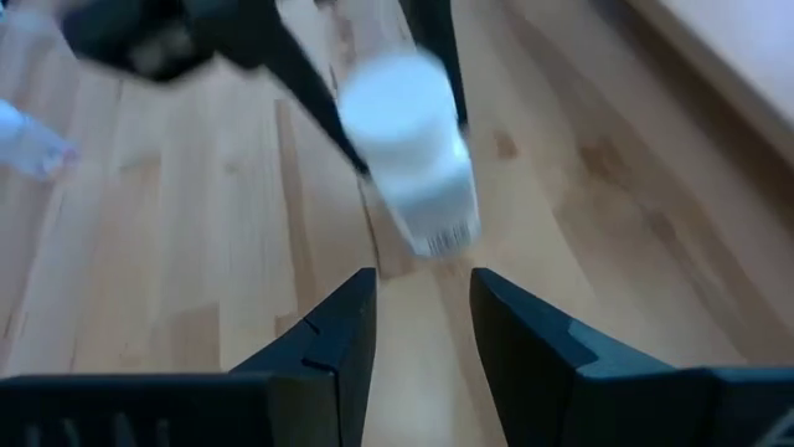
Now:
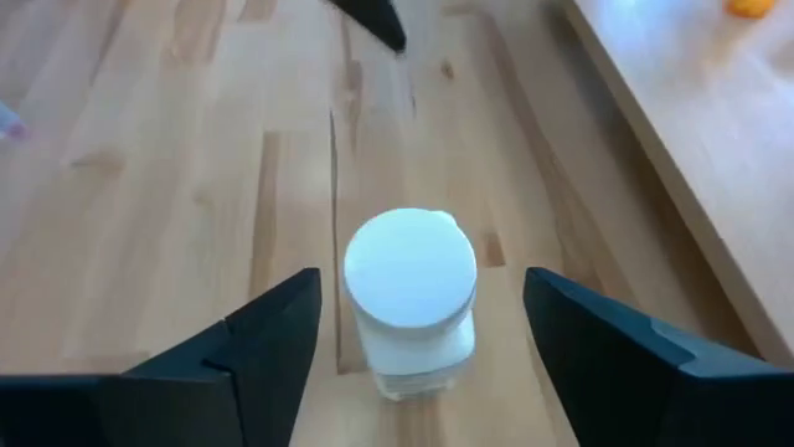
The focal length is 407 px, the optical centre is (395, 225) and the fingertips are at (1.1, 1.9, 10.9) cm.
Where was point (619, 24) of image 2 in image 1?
out of view
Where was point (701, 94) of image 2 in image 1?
out of view
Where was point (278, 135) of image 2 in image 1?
[287, 101]
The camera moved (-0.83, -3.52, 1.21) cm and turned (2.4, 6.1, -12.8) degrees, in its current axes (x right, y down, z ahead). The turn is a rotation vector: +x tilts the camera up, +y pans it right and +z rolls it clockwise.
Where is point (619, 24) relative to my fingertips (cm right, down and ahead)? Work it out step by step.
Same point in image 1: out of view, so can't triangulate
Depth by eye ≈ 23.2 cm
Right of the camera ≈ 13.0 cm
Down from the camera ≈ -11.7 cm
Offset = (right, down, depth) − fingertips = (13.0, -11.7, 23.2) − (1.1, 1.9, 10.9) = (11.9, -13.6, 12.3) cm
Between the fingers? no
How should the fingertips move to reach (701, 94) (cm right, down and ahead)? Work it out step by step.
Same point in image 1: out of view, so can't triangulate
Depth by eye ≈ 19.8 cm
Right of the camera ≈ 15.1 cm
Down from the camera ≈ -6.5 cm
Offset = (right, down, depth) − fingertips = (15.1, -6.5, 19.8) − (1.1, 1.9, 10.9) = (14.0, -8.4, 8.9) cm
Between the fingers? no
